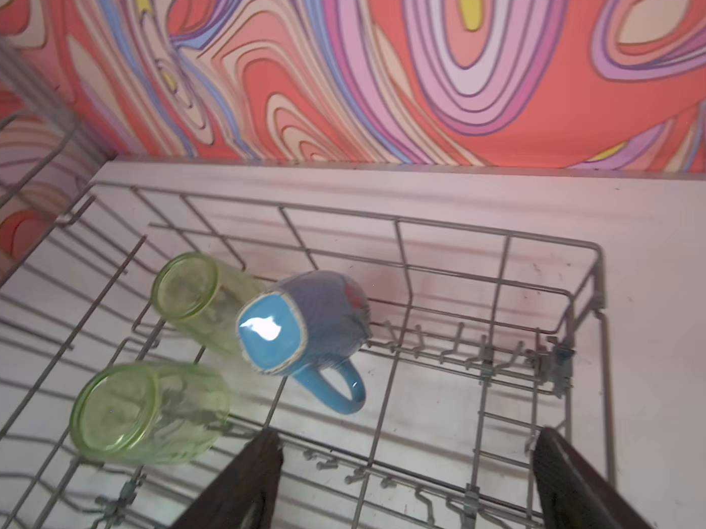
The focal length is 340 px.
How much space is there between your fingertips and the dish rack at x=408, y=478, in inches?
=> Approximately 10.3 inches.
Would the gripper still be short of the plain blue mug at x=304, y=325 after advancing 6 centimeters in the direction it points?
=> Yes.
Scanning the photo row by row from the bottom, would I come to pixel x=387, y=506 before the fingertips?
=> Yes.
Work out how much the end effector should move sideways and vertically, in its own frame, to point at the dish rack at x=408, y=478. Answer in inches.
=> Right: 0.4 inches; down: 8.9 inches.
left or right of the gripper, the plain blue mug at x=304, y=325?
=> Left.
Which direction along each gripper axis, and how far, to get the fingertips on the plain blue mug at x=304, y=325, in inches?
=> Left: 2.4 inches; down: 2.1 inches; forward: 4.7 inches.
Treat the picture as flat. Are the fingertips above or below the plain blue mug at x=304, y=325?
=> Below.
